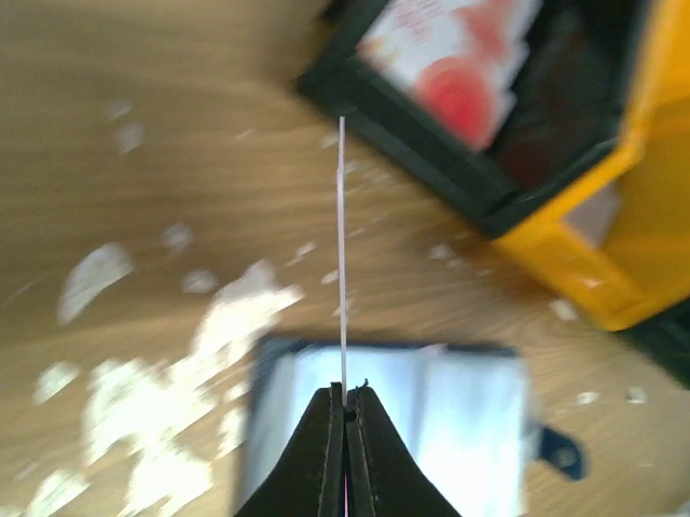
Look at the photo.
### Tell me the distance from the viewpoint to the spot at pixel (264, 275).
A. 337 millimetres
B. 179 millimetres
B.

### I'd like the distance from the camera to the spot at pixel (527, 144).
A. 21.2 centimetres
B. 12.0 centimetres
A.

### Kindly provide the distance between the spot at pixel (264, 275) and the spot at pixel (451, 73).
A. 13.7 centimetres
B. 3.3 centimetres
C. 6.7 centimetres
A.

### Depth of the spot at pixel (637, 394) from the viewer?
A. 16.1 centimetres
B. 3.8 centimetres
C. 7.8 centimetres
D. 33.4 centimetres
D.

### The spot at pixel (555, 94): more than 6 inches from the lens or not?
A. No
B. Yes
B.

